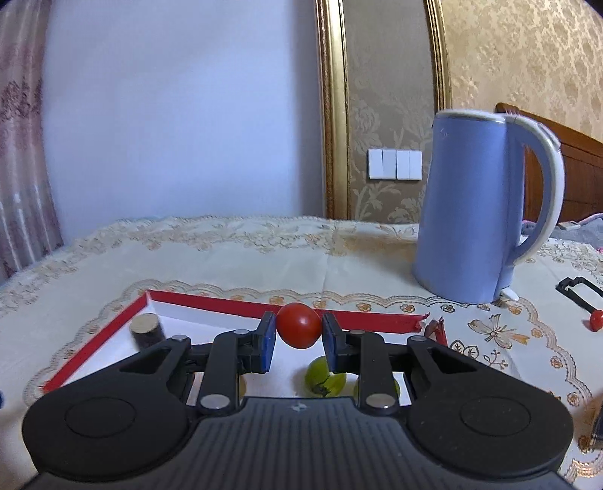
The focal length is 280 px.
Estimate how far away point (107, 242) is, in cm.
56.0
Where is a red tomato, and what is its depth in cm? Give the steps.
Location: (299, 325)
Opposite edges: (279, 310), (317, 340)
Span in pixels = sqrt((317 - 279)**2 + (340 - 310)**2) = 48 px
Physical span ~ 2.4 cm
Distance = focal length * physical span / span in pixels = 280 * 2.4 / 48 = 14.0 cm
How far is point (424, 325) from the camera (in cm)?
23.7
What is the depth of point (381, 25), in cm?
62.4
